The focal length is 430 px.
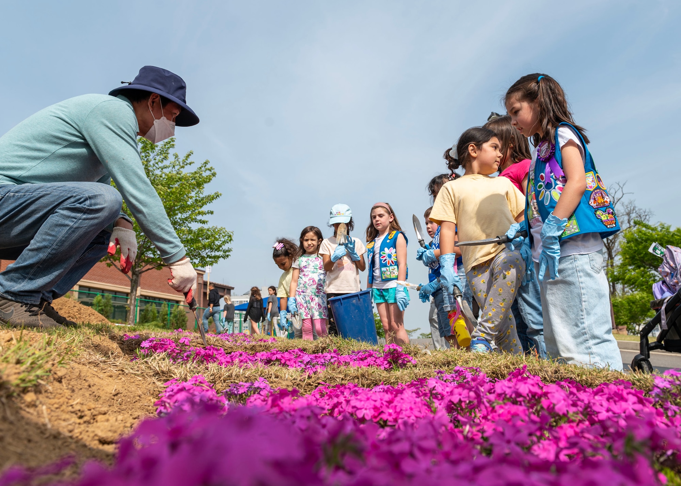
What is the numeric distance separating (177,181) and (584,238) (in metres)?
18.3

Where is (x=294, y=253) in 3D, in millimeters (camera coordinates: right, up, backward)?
(-990, -232, -9266)

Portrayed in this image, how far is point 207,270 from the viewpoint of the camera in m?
18.4

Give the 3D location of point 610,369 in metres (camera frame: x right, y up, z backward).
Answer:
(1.73, -0.81, -2.75)

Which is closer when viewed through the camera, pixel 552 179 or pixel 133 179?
pixel 133 179

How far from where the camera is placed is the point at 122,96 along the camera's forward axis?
10.7ft

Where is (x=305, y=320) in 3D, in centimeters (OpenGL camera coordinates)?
(-59, -129, -719)

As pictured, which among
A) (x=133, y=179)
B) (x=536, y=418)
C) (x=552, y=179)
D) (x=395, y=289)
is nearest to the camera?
(x=536, y=418)

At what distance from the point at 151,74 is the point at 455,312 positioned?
359 centimetres

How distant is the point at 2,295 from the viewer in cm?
267

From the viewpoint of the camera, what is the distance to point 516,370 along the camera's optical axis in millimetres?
2309

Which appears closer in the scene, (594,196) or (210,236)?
(594,196)

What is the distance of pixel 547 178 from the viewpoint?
131 inches

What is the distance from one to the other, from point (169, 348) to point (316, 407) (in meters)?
2.11

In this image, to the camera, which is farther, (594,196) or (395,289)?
(395,289)

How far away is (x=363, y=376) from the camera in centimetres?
274

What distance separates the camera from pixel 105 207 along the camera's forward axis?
2.79m

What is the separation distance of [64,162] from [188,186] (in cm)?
1648

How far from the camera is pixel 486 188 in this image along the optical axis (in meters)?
4.10

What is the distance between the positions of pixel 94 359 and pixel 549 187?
328 cm

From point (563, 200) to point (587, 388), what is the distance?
1432 millimetres

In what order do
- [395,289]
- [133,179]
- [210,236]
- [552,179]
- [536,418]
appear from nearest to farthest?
[536,418]
[133,179]
[552,179]
[395,289]
[210,236]

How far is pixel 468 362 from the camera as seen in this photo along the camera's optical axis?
9.54 feet
